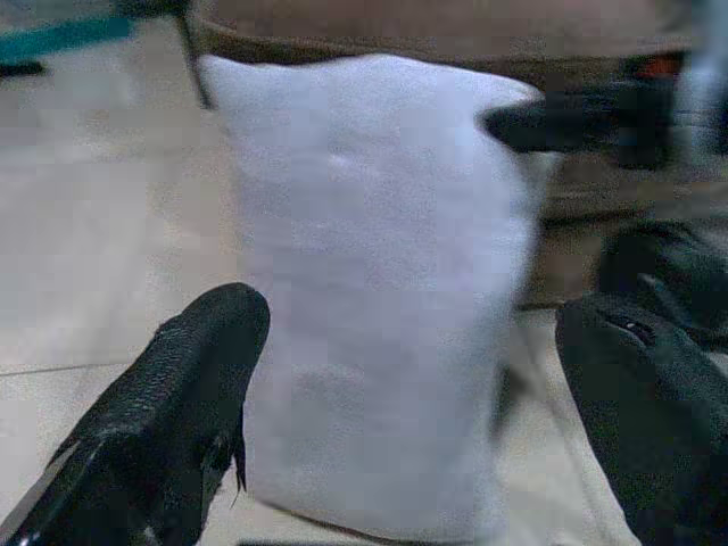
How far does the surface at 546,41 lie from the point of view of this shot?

around 34.5 cm

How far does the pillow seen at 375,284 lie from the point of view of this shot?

around 32.2 cm

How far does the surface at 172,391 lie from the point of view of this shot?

around 6.3 cm

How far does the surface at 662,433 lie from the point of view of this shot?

around 7.0 cm

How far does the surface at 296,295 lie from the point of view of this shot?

around 34.0 cm

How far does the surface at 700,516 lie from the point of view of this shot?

around 6.4 cm

